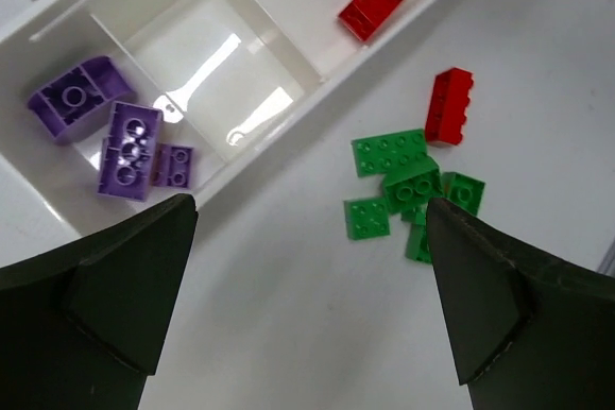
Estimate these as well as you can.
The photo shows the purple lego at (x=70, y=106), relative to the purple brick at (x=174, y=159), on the left.
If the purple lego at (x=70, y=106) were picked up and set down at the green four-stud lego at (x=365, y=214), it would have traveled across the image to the right.
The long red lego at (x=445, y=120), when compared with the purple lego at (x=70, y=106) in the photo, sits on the right.
